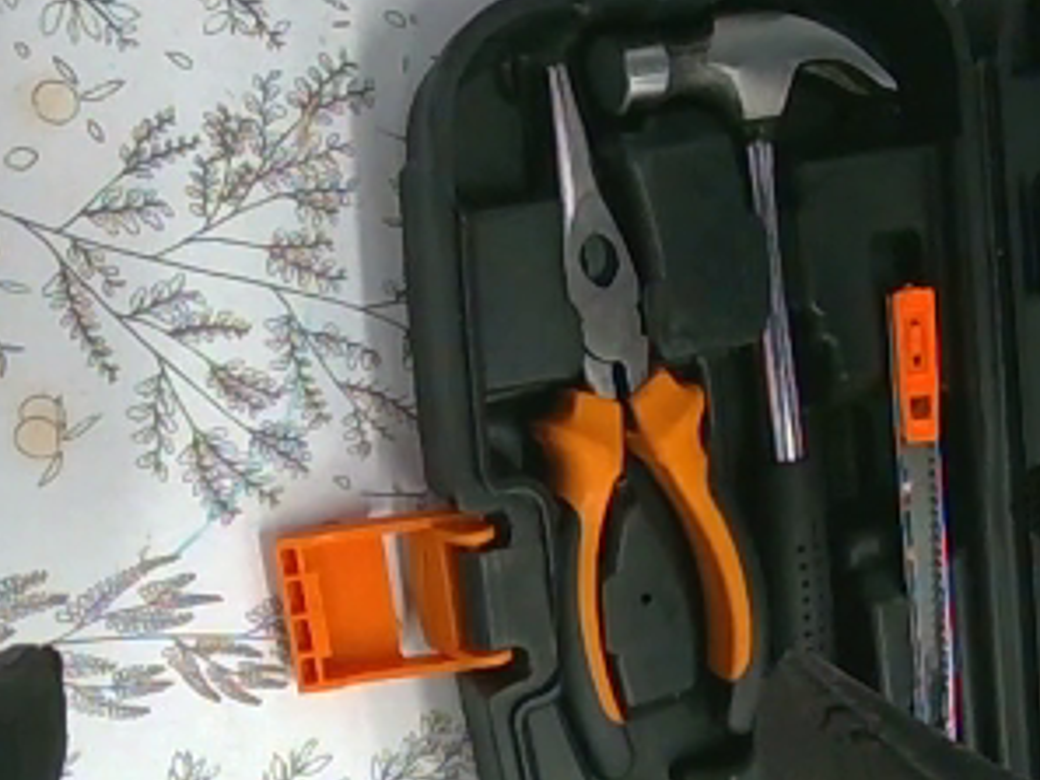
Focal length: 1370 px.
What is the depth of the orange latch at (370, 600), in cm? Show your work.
Physical span ≈ 4.1 cm
Edges: (281, 612), (458, 590)
Span in pixels = √((458 - 281)² + (612 - 590)²) = 178 px
Depth = focal length · physical span / span in pixels = 1370 · 4.1 / 178 = 31.6 cm
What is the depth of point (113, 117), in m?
0.285
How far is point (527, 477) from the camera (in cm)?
30.2
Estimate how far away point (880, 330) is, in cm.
33.4
